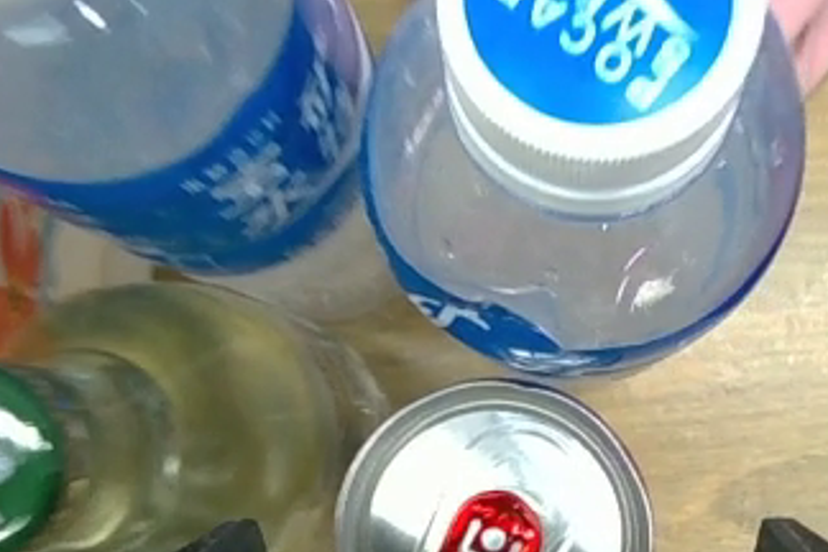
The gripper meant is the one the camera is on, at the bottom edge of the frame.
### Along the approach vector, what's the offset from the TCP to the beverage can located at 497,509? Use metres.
Around 0.011 m to go.

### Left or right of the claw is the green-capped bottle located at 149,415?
Left, no doubt.

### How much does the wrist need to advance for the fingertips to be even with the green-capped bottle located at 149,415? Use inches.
The green-capped bottle located at 149,415: 0.8 in.

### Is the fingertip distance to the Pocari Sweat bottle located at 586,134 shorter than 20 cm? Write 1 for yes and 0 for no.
1

